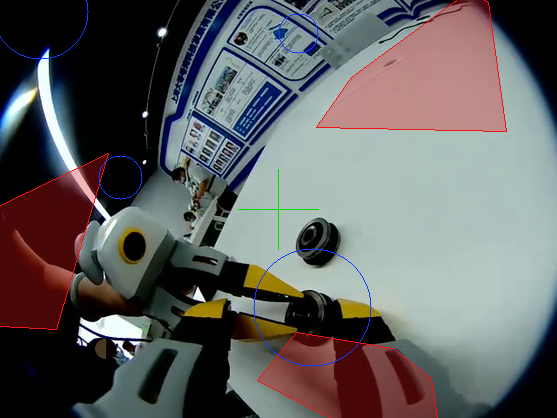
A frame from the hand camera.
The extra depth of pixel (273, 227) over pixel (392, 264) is 18.7 centimetres.
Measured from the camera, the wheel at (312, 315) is 11.3 centimetres away.
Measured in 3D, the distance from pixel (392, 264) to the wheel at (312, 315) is 6.6 centimetres.
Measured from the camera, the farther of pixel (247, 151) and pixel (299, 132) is pixel (247, 151).
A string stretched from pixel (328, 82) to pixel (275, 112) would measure 174.6 centimetres.
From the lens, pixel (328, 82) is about 66.2 centimetres away.
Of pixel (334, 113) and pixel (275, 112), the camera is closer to pixel (334, 113).
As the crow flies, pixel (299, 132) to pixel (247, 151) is 257.9 centimetres.
